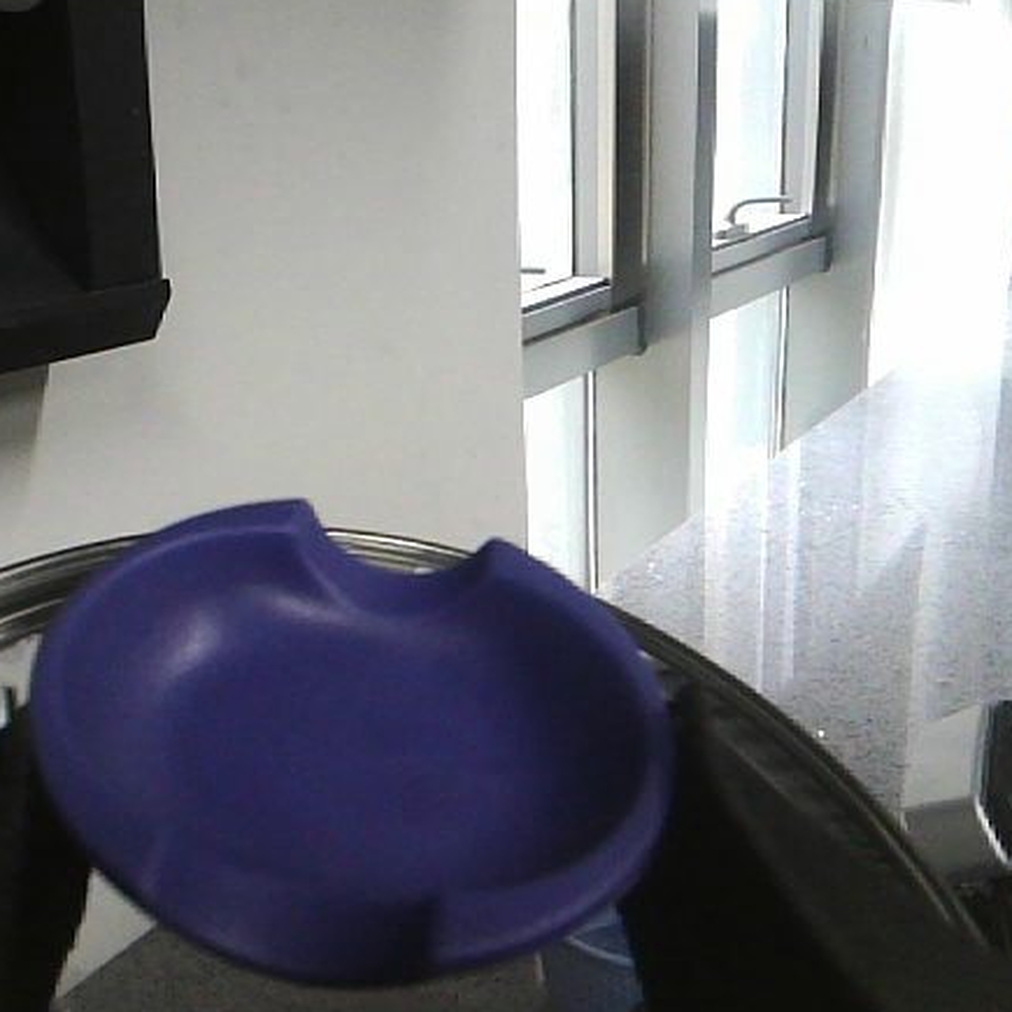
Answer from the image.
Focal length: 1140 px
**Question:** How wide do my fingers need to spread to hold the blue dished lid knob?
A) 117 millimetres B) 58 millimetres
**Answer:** B) 58 millimetres

